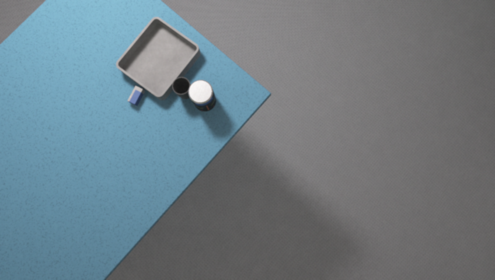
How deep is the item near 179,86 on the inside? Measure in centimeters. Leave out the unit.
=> 7
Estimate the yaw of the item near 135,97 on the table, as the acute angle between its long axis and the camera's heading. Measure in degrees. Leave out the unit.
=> 26
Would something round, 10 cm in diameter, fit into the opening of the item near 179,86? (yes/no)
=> No
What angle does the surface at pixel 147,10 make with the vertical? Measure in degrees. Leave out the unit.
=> 90
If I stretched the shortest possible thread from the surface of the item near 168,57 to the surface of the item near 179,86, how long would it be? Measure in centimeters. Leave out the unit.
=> 1
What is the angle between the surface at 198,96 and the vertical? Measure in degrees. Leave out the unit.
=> 90
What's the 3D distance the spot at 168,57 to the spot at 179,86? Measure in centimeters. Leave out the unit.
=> 11
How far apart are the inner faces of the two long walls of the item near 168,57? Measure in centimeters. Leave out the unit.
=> 18
